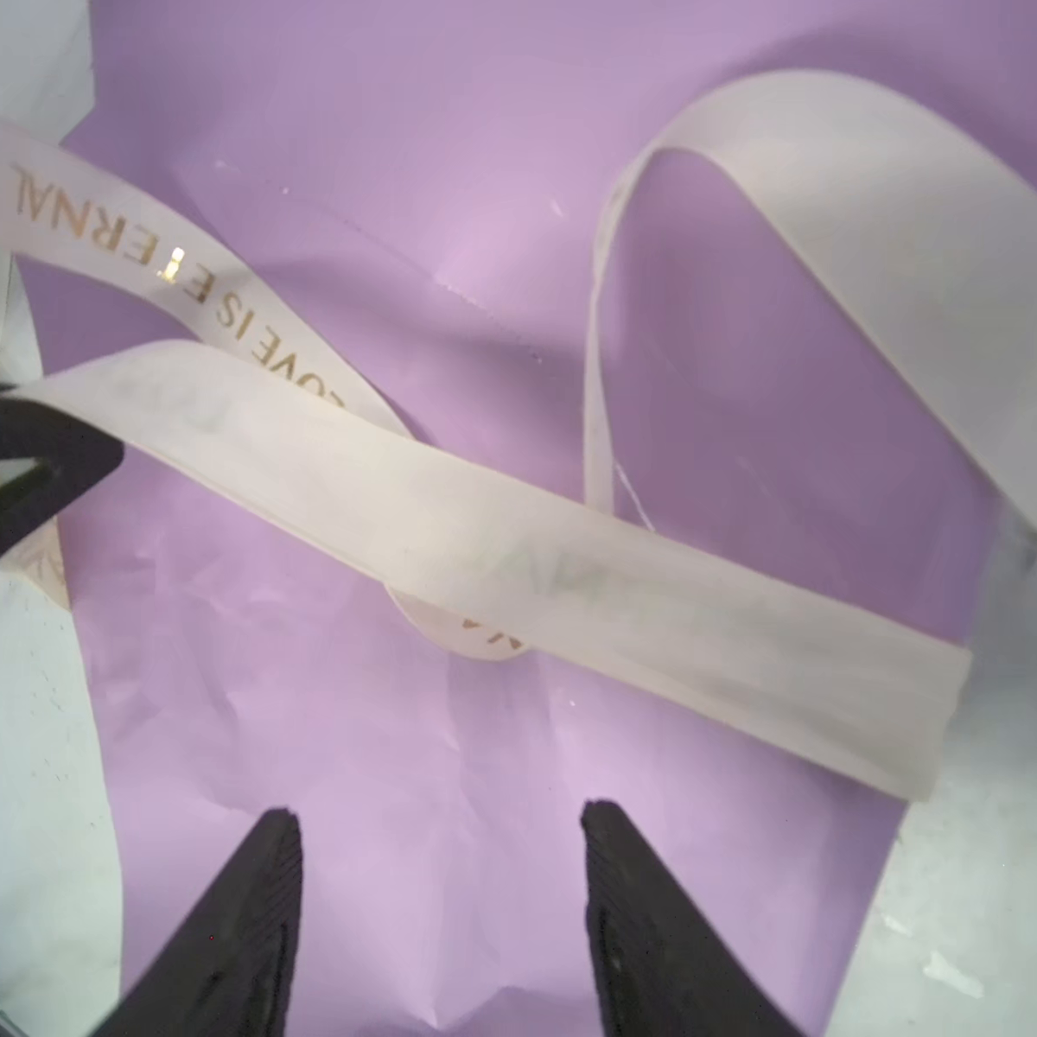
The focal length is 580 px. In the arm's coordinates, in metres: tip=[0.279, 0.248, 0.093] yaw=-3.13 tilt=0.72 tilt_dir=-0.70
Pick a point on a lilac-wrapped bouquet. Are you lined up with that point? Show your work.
Lilac-wrapped bouquet: at (424, 359)
Where the gripper would land if lowered vertically: (558, 716)
Gap right in the image ≈ -0.025 m
Gap up in the image ≈ 0.081 m
Image right, in the arm's axes = (cos(yaw), sin(yaw)) = (cos(-3.13), sin(-3.13)) = (-1.000, -0.012)
Image up, in the arm's axes = (-sin(yaw), cos(yaw)) = (0.012, -1.000)
Move = gap right × image right + gap up × image up = -0.025 × (-1.000, -0.012) + 0.081 × (0.012, -1.000) = (0.026, -0.081) m
New position = tip + move = (0.279, 0.248) + (0.026, -0.081) = (0.305, 0.167) m
Length of the move = √(0.026² + (-0.081)²) = 0.085 m
Lined up (within 0.02 m)? 0.085 ≥ 0.02, so no
